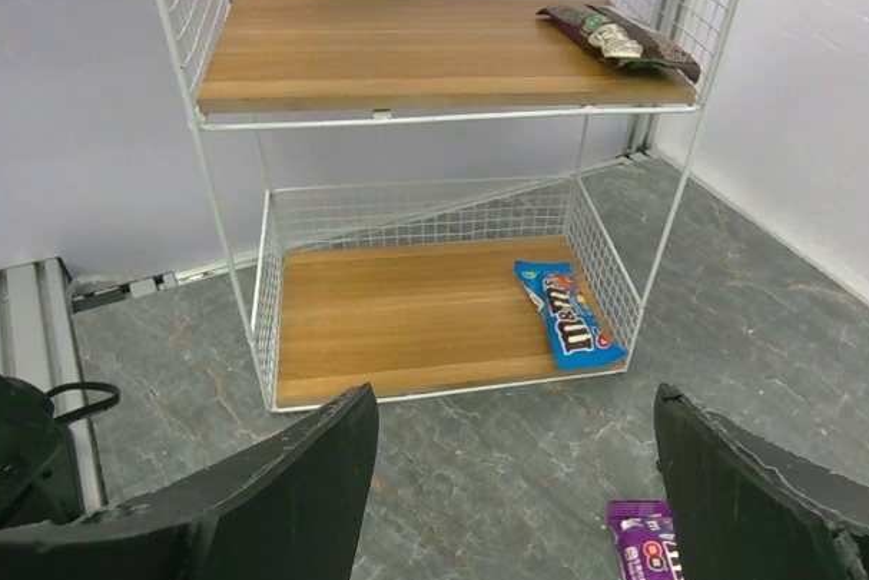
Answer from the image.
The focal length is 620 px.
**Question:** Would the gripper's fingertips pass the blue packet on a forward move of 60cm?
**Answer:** yes

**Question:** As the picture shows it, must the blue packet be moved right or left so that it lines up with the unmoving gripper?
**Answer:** left

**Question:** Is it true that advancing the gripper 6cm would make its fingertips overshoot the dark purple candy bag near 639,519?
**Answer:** no

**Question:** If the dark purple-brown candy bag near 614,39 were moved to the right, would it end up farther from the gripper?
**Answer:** yes

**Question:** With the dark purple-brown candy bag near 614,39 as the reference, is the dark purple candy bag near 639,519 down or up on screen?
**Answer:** down

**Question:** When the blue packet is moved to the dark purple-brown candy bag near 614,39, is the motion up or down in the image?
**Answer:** up

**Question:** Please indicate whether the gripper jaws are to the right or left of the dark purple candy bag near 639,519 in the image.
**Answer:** left

